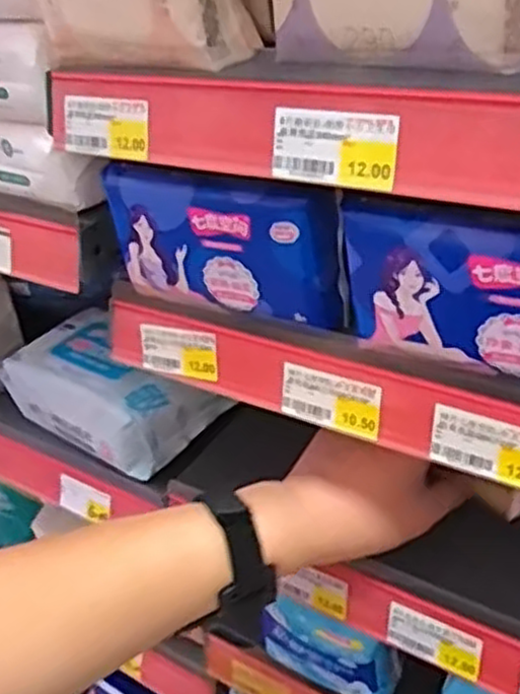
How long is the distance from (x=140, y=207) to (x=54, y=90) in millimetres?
78

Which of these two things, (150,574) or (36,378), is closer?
(150,574)

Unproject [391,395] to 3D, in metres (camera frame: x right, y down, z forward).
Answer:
(0.069, 0.025, 0.391)

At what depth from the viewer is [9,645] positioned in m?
0.350

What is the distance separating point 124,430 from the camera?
1.965ft

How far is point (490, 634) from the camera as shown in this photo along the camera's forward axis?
18.10 inches

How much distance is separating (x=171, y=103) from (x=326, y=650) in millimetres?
410

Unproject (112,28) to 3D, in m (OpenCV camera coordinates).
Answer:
(-0.073, -0.156, 0.356)

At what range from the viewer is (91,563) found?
15.13 inches

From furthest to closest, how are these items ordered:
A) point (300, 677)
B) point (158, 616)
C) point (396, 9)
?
point (300, 677), point (158, 616), point (396, 9)

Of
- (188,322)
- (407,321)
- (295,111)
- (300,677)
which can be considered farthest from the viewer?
(300,677)

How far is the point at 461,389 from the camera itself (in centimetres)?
36.8

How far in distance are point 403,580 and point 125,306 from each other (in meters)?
0.248

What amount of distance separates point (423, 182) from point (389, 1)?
2.92 inches

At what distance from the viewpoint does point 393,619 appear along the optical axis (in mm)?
493

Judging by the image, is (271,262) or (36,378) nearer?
(271,262)

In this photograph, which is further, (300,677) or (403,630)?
(300,677)

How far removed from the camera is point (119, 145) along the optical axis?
38.1 cm

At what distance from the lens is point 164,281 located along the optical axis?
0.449 m

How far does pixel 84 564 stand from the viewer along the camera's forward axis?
1.255ft

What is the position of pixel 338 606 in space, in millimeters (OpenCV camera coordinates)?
(53, 174, 517)

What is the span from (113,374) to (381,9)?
1.345 ft

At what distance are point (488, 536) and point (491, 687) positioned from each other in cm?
8.7
